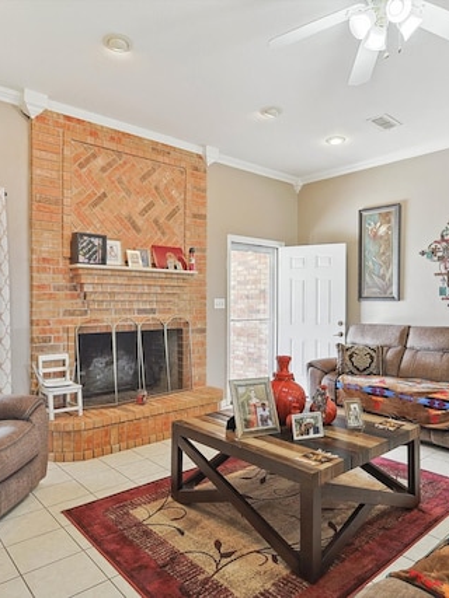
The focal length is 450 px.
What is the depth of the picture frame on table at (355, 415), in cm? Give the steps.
Opposite edges: (352, 398), (355, 429)
Real span: about 17.2 cm
Span in pixels = sqrt((355 - 352)^2 + (429 - 398)^2) = 31 px
Depth = focal length * real span / span in pixels = 450 * 17.2 / 31 = 249.7 cm
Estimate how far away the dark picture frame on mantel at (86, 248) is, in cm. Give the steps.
Opposite edges: (70, 248), (106, 248)
Real span: about 30.5 cm
Span in pixels = 106 - 70 = 36 px
Depth = focal length * real span / span in pixels = 450 * 30.5 / 36 = 381.2 cm
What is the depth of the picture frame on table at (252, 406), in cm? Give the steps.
Opposite edges: (251, 378), (258, 434)
Real span: about 30.7 cm
Span in pixels = sqrt((258 - 251)^2 + (434 - 378)^2) = 56 px
Depth = focal length * real span / span in pixels = 450 * 30.7 / 56 = 246.7 cm
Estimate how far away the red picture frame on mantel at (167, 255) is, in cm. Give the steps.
Opposite edges: (151, 256), (186, 259)
Real span: about 33.8 cm
Span in pixels = sqrt((186 - 151)^2 + (259 - 256)^2) = 35 px
Depth = focal length * real span / span in pixels = 450 * 33.8 / 35 = 434.6 cm
